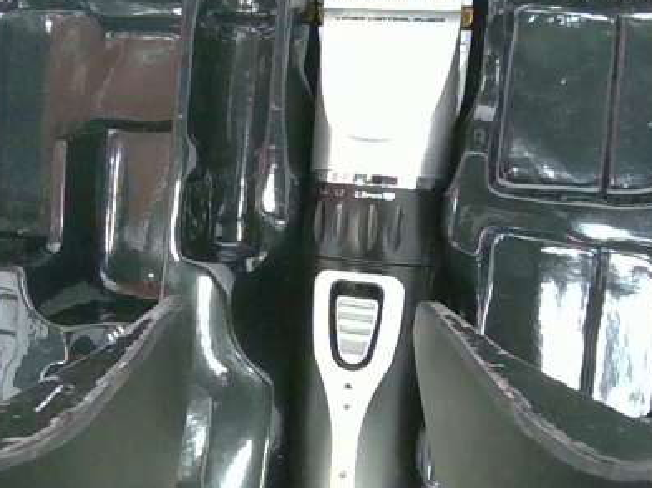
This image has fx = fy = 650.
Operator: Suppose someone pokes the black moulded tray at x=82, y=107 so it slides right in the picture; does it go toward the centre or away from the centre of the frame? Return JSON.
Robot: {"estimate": "toward the centre"}
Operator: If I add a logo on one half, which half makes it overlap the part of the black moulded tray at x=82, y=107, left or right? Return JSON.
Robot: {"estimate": "left"}
